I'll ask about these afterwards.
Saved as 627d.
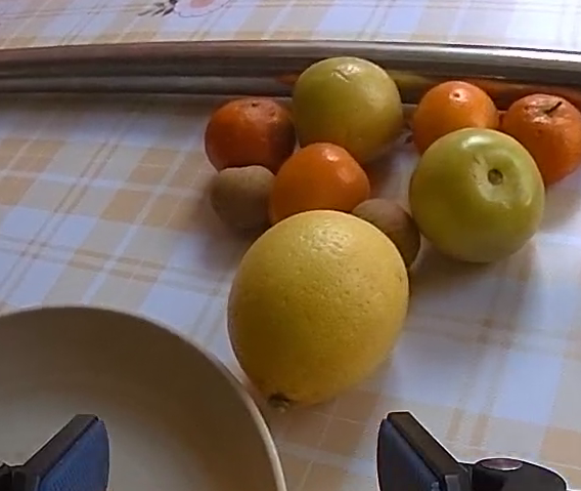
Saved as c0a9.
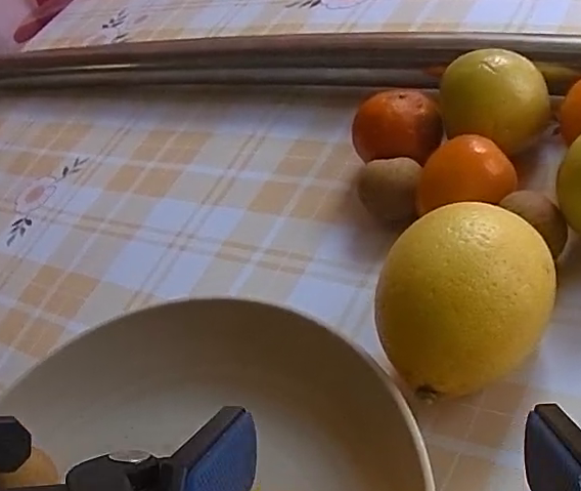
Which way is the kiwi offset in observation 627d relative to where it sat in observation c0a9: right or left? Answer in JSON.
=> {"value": "left"}
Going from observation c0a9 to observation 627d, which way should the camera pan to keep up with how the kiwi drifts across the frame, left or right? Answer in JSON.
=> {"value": "left"}
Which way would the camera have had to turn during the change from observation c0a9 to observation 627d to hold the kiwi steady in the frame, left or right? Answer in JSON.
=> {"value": "left"}
